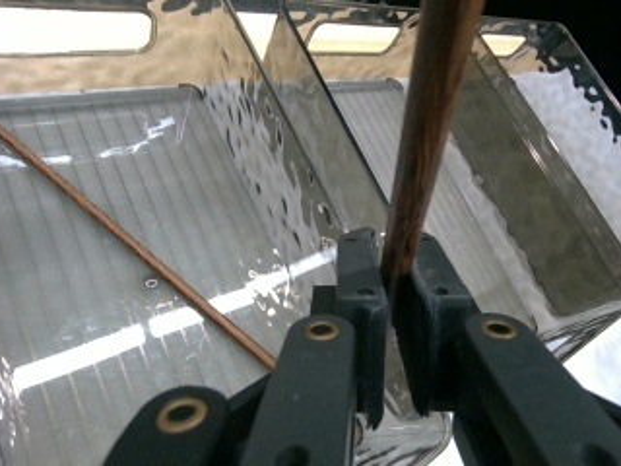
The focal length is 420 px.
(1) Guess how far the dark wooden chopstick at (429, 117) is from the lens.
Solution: Looks like 61 mm.
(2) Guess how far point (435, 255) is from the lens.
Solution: Looks like 94 mm.
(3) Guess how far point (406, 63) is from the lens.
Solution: Looks like 373 mm.
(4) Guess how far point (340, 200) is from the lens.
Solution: Looks like 248 mm.
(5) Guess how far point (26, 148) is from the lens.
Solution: Looks like 238 mm.
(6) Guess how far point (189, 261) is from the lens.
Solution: Looks like 244 mm.
